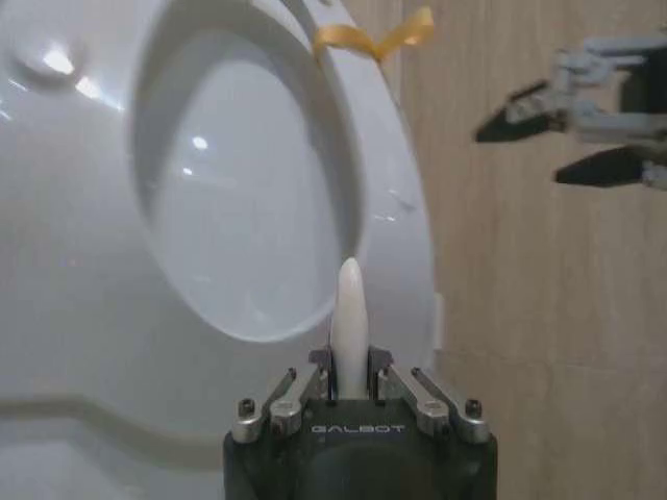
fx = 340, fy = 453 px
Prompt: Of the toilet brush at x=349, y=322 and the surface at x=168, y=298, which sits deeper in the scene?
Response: the surface at x=168, y=298

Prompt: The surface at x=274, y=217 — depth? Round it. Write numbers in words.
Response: thirty-six centimetres

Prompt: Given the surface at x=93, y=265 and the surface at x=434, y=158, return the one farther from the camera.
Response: the surface at x=434, y=158

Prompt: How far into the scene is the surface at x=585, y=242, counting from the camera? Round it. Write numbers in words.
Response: fifty centimetres

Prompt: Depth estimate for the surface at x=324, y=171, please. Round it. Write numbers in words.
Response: thirty-eight centimetres

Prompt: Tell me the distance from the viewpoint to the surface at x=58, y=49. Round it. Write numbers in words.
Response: twenty centimetres

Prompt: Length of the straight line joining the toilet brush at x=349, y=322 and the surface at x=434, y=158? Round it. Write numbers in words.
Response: sixty-six centimetres

